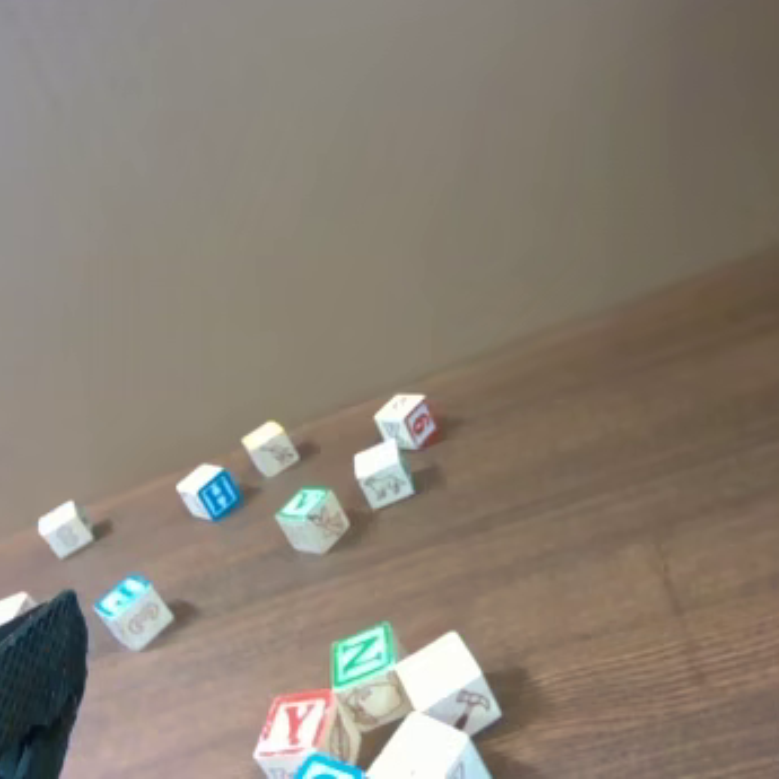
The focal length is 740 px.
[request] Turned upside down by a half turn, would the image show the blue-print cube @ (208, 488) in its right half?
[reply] Yes.
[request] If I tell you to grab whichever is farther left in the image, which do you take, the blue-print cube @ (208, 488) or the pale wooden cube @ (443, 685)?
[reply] The blue-print cube.
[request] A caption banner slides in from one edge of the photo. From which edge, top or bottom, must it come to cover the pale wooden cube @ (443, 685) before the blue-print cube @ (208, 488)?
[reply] Bottom.
